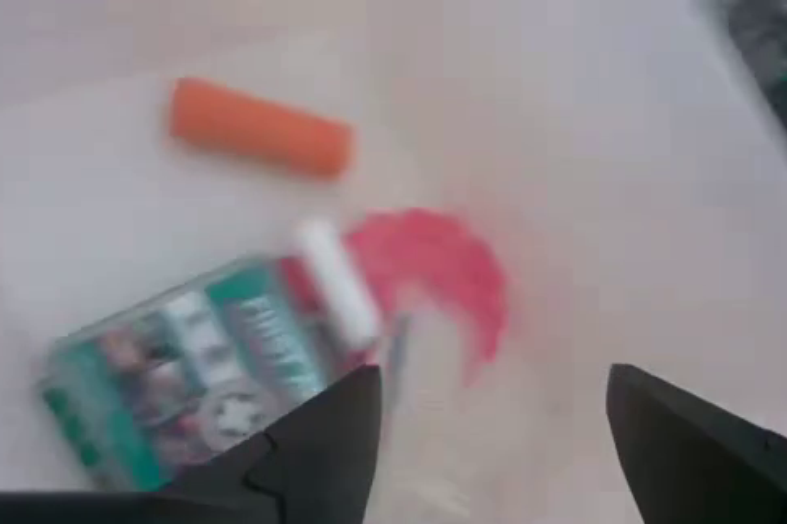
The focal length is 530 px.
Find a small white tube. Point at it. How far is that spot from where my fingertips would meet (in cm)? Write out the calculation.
Where the fingertips would meet: at (496, 384), depth ~ 10.9 cm
Small white tube: at (337, 280), depth ~ 29.6 cm
Ahead = object depth - fingertip depth = 29.6 - 10.9 = 18.7 cm
Right of the fingertips ~ -7.1 cm
Down from the fingertips ~ -2.6 cm
Distance = sqrt(ahead**2 + right**2 + down**2) = sqrt(18.7**2 + (-7.1)**2 + (-2.6)**2) = 20.2 cm
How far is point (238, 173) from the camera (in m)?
0.328
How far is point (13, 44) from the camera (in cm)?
29.5
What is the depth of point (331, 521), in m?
0.074
